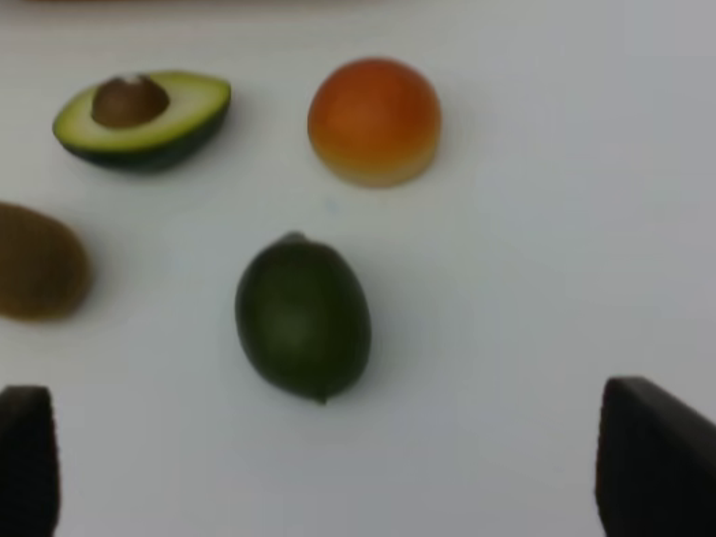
Moving forward 40 centimeters along where it's aimed, does the hand stay short of the green fruit at (301, 304)? Format: JSON Answer: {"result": false}
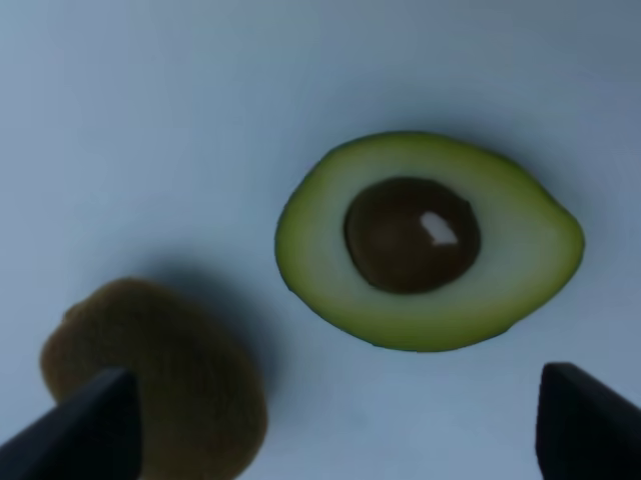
Moving forward 4 centimeters along where it's aimed, does the hand stay short of the brown kiwi? Format: JSON Answer: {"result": true}
